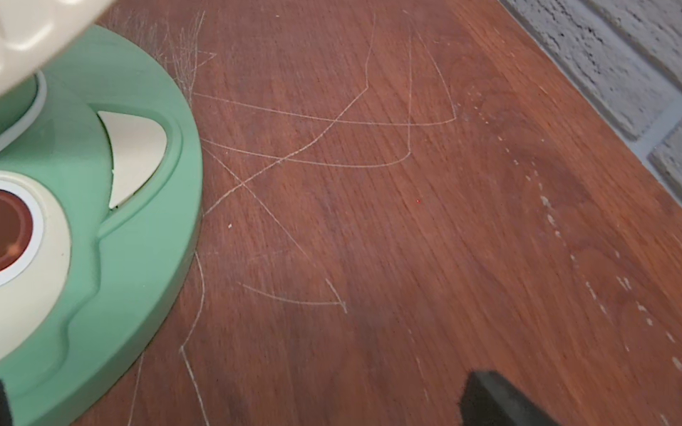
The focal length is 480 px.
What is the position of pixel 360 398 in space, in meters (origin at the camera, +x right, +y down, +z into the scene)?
(0.004, 0.060, 0.186)

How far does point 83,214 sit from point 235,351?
0.252 feet

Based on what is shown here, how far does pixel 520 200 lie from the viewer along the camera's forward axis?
264 mm

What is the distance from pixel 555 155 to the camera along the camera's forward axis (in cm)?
28.8

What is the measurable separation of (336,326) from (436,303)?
0.045 metres

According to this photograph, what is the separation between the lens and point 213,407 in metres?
0.171

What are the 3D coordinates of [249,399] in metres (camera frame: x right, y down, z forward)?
(-0.034, 0.060, 0.175)

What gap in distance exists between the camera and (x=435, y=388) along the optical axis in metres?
0.196

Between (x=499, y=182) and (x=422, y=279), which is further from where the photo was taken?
(x=499, y=182)

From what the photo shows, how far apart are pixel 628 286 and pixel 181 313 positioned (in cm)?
19.6

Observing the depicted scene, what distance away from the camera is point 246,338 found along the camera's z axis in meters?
0.186

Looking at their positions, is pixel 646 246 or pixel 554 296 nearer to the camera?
pixel 554 296

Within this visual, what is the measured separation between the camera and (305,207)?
22.8 cm

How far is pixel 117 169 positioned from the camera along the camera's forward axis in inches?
7.56

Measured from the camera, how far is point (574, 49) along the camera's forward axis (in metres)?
0.403

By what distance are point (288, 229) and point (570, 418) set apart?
120 millimetres

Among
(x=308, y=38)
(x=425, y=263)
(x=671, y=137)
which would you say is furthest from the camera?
(x=671, y=137)

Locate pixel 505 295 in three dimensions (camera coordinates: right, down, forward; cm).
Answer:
(6.6, 3.0, 22.9)

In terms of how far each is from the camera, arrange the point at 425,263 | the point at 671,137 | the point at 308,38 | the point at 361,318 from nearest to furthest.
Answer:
the point at 361,318
the point at 425,263
the point at 308,38
the point at 671,137

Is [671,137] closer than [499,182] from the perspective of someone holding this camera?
No

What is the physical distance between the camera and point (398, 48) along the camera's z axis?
0.317m

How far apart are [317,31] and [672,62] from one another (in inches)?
8.71

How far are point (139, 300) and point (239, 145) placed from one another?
0.097 metres
